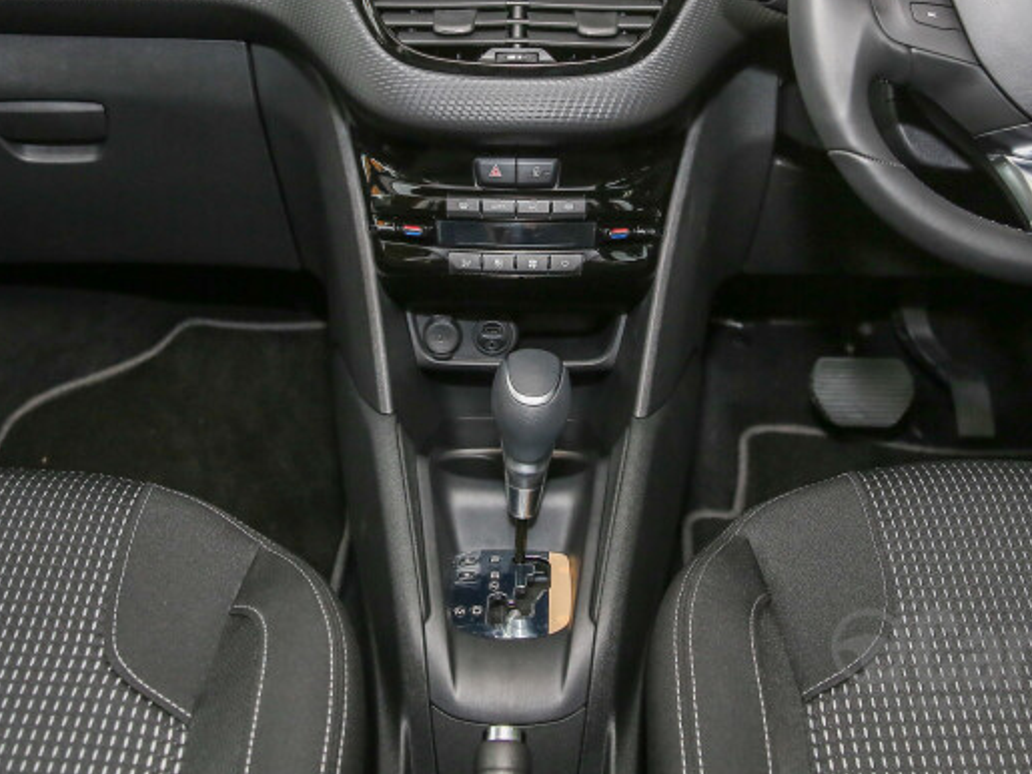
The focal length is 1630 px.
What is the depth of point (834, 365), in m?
1.649
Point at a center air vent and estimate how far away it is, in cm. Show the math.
Location: (518, 21)
Endpoints: (377, 17), (656, 21)
Size in the image = sqrt((656 - 377)^2 + (21 - 17)^2) = 279 px
Actual size ≈ 20.7 cm
Depth = focal length * actual size / size in the image = 1630 * 20.7 / 279 = 120.9 cm
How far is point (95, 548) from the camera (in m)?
1.017
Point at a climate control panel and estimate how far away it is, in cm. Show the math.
Location: (516, 215)
Endpoints: (367, 207), (664, 215)
Size in the image = sqrt((664 - 367)^2 + (215 - 207)^2) = 297 px
Actual size ≈ 23.0 cm
Depth = focal length * actual size / size in the image = 1630 * 23.0 / 297 = 126.2 cm
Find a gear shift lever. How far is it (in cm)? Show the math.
Location: (530, 430)
Endpoints: (516, 566), (536, 349)
Size in the image = sqrt((536 - 516)^2 + (566 - 349)^2) = 218 px
Actual size ≈ 15.3 cm
Depth = focal length * actual size / size in the image = 1630 * 15.3 / 218 = 114.4 cm
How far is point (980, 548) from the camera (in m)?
1.020
